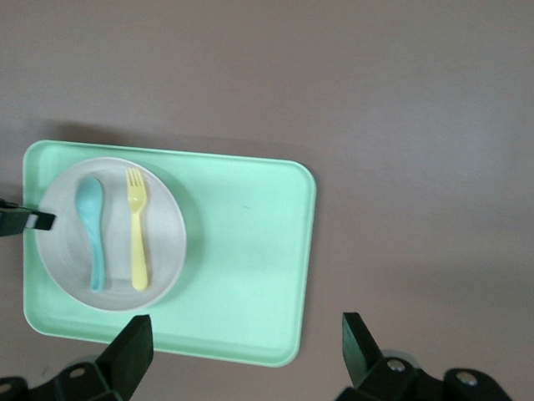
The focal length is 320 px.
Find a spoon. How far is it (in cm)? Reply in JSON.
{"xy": [89, 194], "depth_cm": 40.0}
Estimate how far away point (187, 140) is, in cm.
40.1
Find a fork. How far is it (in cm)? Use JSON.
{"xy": [138, 196], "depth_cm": 40.3}
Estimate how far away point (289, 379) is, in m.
0.425
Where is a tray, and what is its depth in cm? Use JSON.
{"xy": [234, 304], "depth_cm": 41.7}
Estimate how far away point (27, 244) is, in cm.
42.5
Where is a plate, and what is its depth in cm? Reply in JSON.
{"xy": [63, 246], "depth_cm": 41.9}
